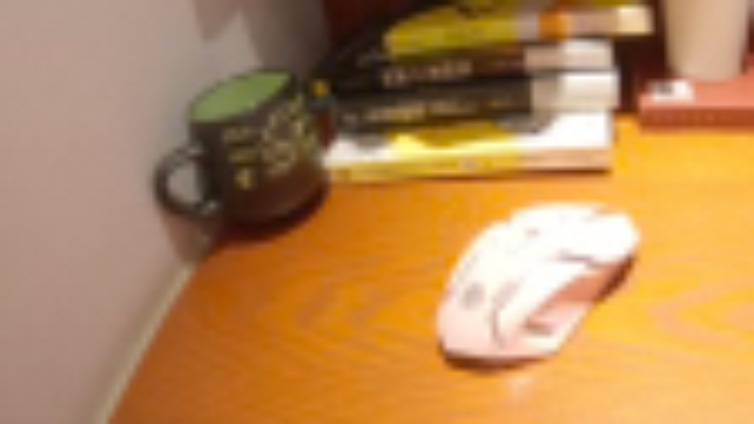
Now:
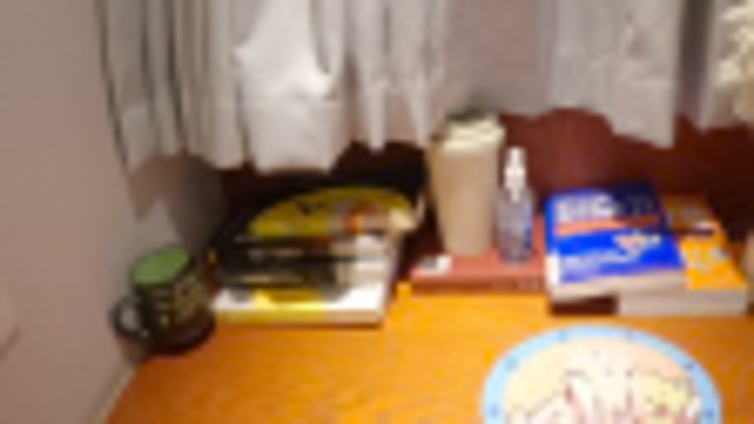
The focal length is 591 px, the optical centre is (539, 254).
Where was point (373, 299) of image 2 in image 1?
[596, 132]
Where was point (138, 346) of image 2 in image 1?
[198, 229]
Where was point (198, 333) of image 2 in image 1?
[300, 201]
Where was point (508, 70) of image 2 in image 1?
out of view
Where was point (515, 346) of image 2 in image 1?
out of view
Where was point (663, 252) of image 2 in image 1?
out of view
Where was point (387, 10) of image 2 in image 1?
out of view
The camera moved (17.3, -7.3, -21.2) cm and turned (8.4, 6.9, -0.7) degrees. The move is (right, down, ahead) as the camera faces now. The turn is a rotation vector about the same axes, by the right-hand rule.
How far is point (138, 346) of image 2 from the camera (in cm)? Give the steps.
Match in image 1: (198, 229)
Lens distortion: too large to triangulate
Estimated depth ≈ 56.0 cm
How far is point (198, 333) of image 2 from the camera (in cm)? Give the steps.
Match in image 1: (300, 201)
Lens distortion: too large to triangulate
Estimated depth ≈ 58.2 cm
